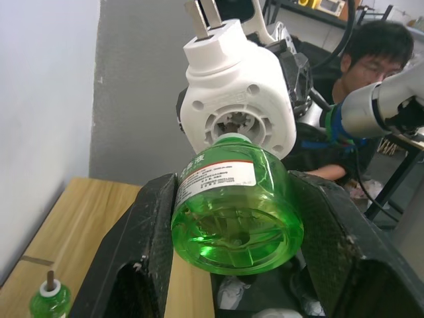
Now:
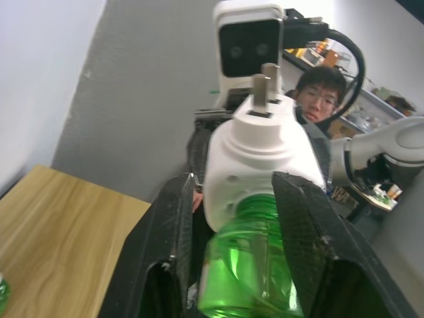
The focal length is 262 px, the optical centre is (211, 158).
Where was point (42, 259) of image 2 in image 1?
hidden
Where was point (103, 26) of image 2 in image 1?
[103, 29]
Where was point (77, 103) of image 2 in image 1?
[97, 111]
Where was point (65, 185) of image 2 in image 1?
[102, 191]
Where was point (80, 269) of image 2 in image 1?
hidden
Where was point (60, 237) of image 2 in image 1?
hidden
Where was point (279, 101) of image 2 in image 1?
moved
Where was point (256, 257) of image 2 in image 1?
moved
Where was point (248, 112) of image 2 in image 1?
moved
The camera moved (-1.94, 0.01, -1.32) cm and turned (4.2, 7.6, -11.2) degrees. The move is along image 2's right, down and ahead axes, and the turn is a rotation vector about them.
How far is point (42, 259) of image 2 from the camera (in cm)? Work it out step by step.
Match in image 1: hidden, so can't triangulate
Depth ≈ 37.3 cm
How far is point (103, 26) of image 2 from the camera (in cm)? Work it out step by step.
Match in image 1: (103, 29)
Lens distortion: small
With the camera's turn undone = (103, 29) rotated by (-4.2, -7.6, 11.2) degrees = (92, 23)
Parallax in x = 92 - 103 = -11 px
Pixels from centre = 92 - 211 = -119 px
Depth = (focal length × move right - pixels from centre × move ahead) / parallax = (262 × (-1.94) - (-119) × (-1.32)) / (-11) = (-508.28 - 157.08) / (-11) = -665.36 / (-11) = 60.5 cm
